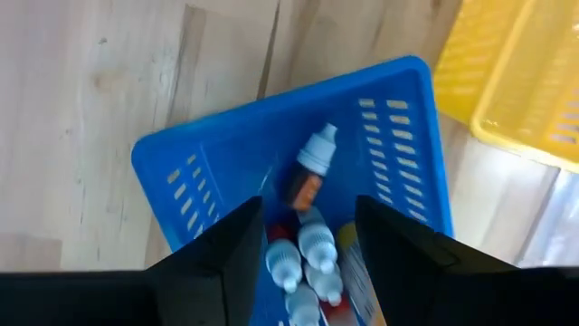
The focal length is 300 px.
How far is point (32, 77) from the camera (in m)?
0.139
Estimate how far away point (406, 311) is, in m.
0.073
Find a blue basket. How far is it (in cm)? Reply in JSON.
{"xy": [212, 162], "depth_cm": 16.1}
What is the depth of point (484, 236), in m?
0.204
